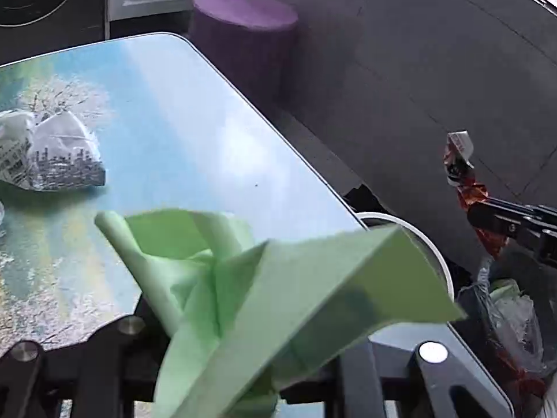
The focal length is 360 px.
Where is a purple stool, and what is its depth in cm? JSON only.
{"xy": [242, 30], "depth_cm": 84.8}
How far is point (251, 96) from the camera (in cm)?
100.6
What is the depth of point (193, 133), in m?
0.326
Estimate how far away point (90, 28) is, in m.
1.189
